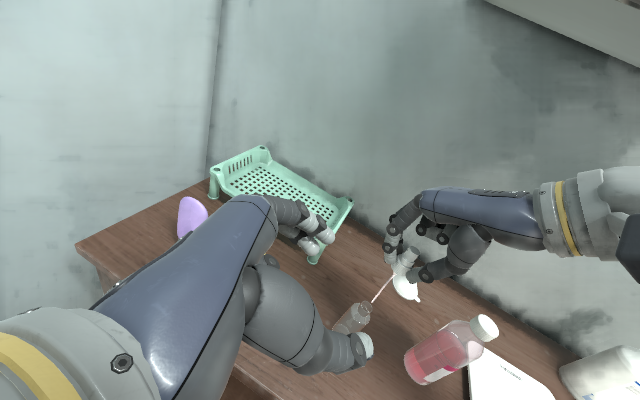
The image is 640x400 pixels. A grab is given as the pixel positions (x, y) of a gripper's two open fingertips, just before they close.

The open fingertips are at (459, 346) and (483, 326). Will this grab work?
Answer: Yes

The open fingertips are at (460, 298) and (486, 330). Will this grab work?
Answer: No

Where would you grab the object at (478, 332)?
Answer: [[457, 317], [486, 354]]

